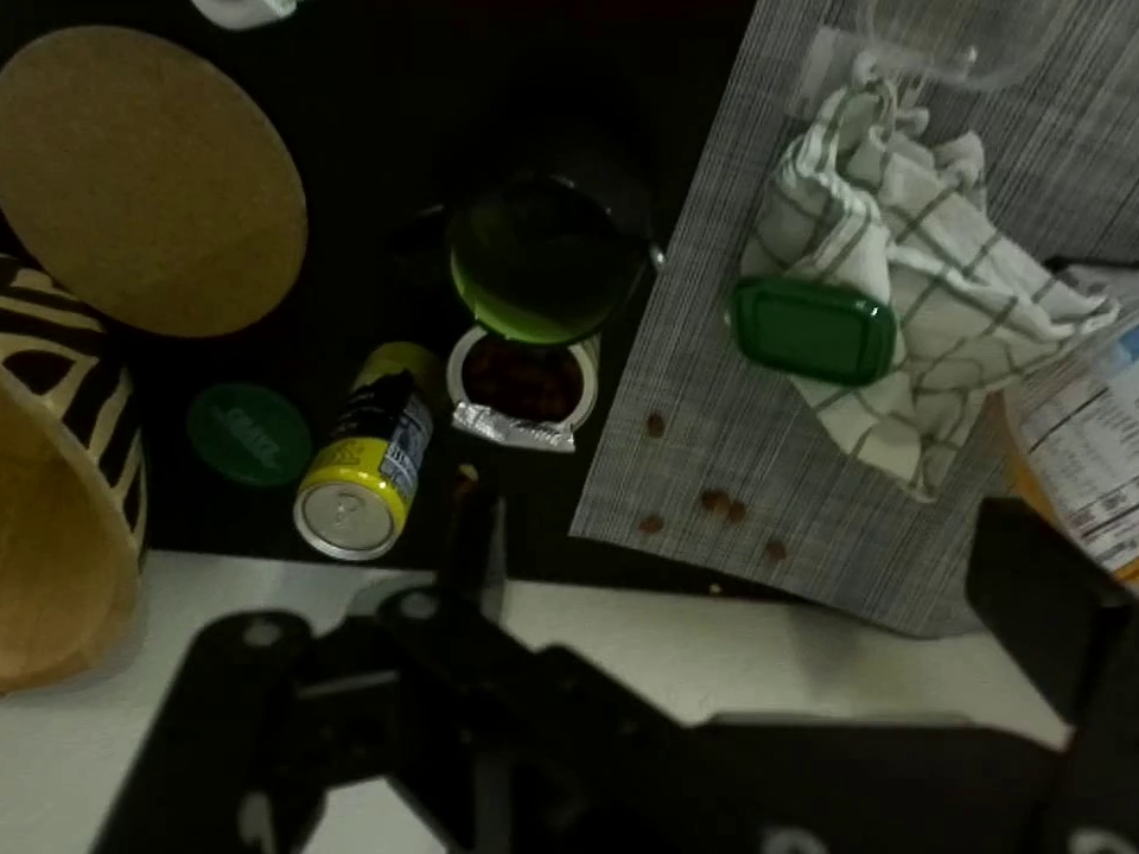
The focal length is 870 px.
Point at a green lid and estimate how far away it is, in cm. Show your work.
Position in the image: (250, 437)
Endpoints: (188, 434), (309, 434)
Span in the image = 309 - 188 = 121 px
Physical span ≈ 8.6 cm
Distance = focal length * physical span / span in the image = 870 * 8.6 / 121 = 61.8 cm
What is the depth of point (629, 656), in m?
0.640
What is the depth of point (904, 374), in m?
0.501
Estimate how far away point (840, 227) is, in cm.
42.6
